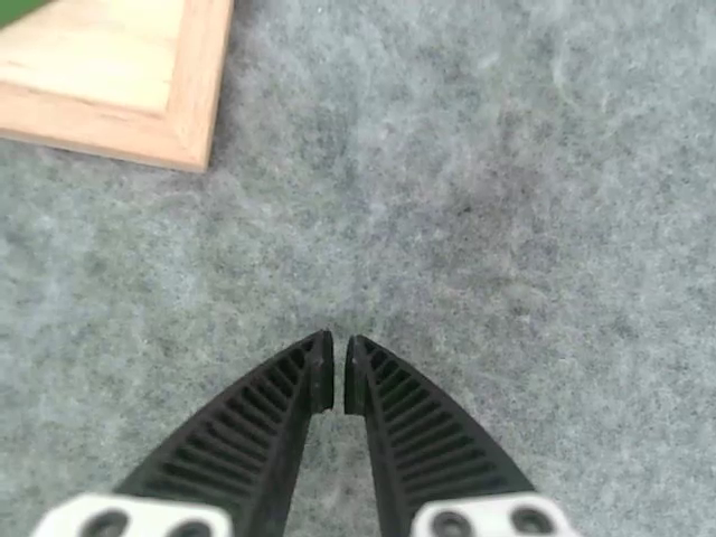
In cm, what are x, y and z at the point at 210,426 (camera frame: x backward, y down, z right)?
(-9.4, 3.1, -2.6)

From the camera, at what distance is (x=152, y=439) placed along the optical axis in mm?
126

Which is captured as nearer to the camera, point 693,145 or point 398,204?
point 398,204

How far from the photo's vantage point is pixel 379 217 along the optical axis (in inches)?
5.52

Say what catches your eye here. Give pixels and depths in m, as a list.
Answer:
- tray [184,111]: 0.124 m

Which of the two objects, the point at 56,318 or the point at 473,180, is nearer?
the point at 56,318

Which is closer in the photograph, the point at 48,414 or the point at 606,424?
the point at 48,414

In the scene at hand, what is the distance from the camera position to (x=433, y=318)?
0.144m

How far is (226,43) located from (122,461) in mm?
108

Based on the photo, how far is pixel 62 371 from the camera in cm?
12.2

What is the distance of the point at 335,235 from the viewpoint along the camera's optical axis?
0.451 feet

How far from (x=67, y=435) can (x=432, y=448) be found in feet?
0.290

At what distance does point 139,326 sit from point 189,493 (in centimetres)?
5.8

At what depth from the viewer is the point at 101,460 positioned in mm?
124

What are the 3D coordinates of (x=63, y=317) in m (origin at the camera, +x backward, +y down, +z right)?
(-0.122, 0.013, -0.069)

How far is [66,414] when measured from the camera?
122 millimetres

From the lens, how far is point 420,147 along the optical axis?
5.64 inches

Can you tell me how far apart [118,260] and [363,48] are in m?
0.085
